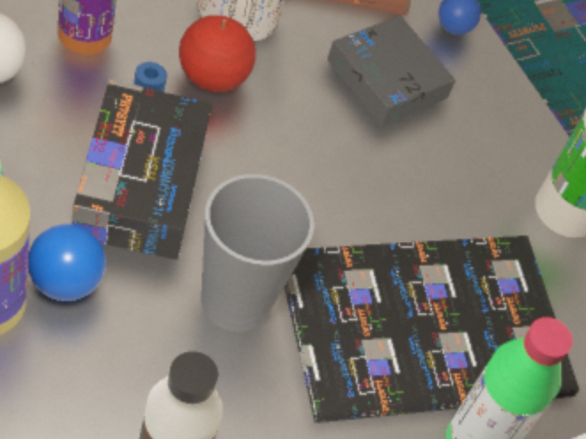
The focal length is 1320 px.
Prompt: the surface at x=317, y=349 further from lens than the surface at x=452, y=30
Response: No.

Prompt: How far into the scene is the surface at x=186, y=100, counting from the camera, in cm?
Response: 107.7 cm.

Prompt: Compute the depth of the surface at x=211, y=57 in camera coordinates. Answer in cm.
Response: 109.9 cm.

Prompt: Where along the depth axis is the surface at x=397, y=287, counting from the camera, in cm?
Response: 104.8 cm.

Prompt: What's the camera's distance to the surface at x=80, y=294, in cm?
Response: 97.3 cm.

